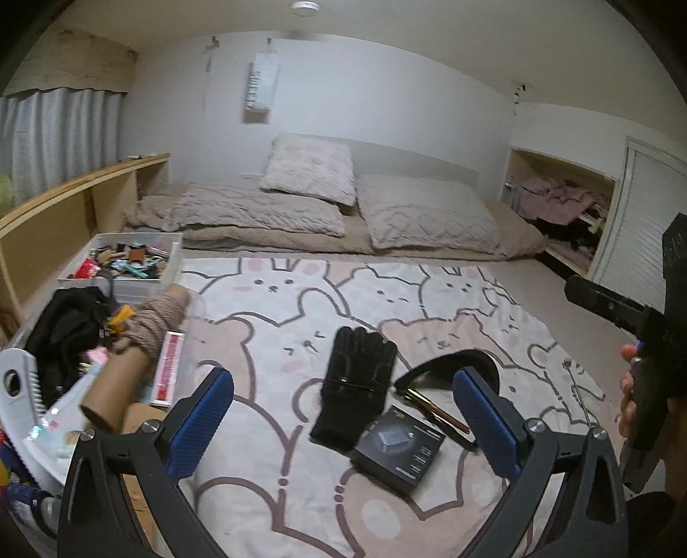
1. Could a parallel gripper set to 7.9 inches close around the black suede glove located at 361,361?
yes
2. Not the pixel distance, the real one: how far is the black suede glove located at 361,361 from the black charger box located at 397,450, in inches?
7.6
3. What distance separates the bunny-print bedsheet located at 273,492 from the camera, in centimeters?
27.0
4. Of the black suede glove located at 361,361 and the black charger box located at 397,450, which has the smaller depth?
black charger box
